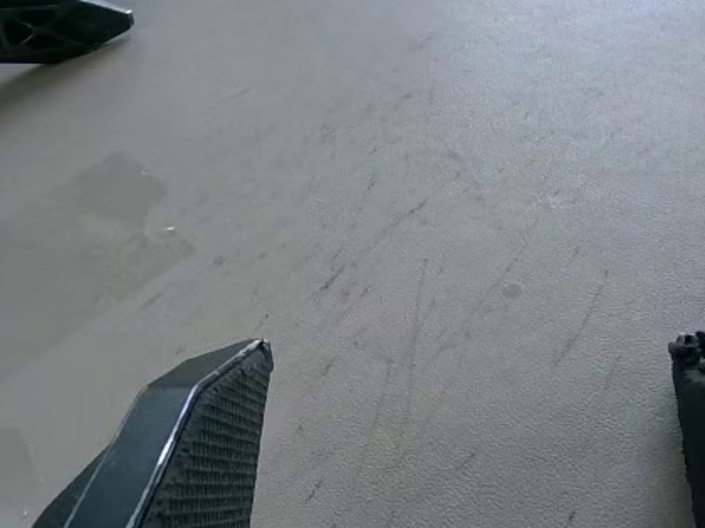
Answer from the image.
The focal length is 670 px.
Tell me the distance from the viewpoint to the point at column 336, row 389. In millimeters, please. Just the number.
118
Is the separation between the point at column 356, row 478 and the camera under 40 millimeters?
no
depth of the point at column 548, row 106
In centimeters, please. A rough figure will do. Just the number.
15
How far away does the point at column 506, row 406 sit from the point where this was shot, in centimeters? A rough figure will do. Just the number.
11
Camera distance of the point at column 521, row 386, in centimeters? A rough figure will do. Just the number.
11
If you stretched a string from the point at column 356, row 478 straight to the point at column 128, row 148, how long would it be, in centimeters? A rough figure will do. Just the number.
13
